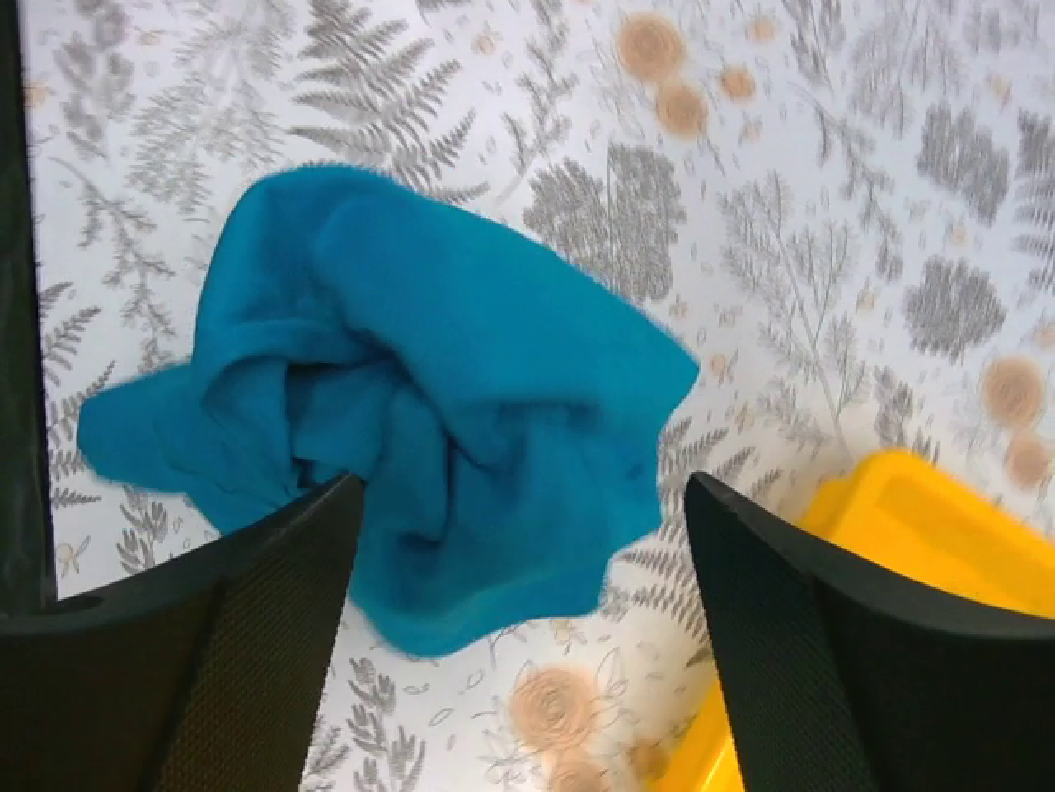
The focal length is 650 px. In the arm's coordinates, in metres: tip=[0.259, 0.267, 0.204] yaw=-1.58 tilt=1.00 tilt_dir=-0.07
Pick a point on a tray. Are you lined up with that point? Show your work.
Tray: pixel (895, 512)
Going straight down, the gripper lands at: (496, 487)
Offset right in the image ≈ 0.216 m
Offset up in the image ≈ -0.013 m
Image right, in the arm's axes = (cos(yaw), sin(yaw)) = (cos(-1.58), sin(-1.58)) = (-0.009, -1.000)
Image up, in the arm's axes = (-sin(yaw), cos(yaw)) = (1.000, -0.009)
Move = offset right × image right + offset up × image up = 0.216 × (-0.009, -1.000) + (-0.013) × (1.000, -0.009) = (-0.015, -0.216) m
New position = tip + move = (0.259, 0.267) + (-0.015, -0.216) = (0.244, 0.051) m
Distance to move = √((-0.015)² + (-0.216)²) = 0.217 m
Lined up (within 0.02 m)? 0.217 ≥ 0.02, so no
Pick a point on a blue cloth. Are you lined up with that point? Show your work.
Blue cloth: pixel (389, 339)
Going straight down, the gripper lands at: (496, 487)
Offset right in the image ≈ -0.042 m
Offset up in the image ≈ 0.055 m
Image right, in the arm's axes = (cos(yaw), sin(yaw)) = (cos(-1.58), sin(-1.58)) = (-0.009, -1.000)
Image up, in the arm's axes = (-sin(yaw), cos(yaw)) = (1.000, -0.009)
Move = offset right × image right + offset up × image up = -0.042 × (-0.009, -1.000) + 0.055 × (1.000, -0.009) = (0.055, 0.042) m
New position = tip + move = (0.259, 0.267) + (0.055, 0.042) = (0.314, 0.309) m
Distance to move = √(0.055² + 0.042²) = 0.069 m
Lined up (within 0.02 m)? 0.069 ≥ 0.02, so no
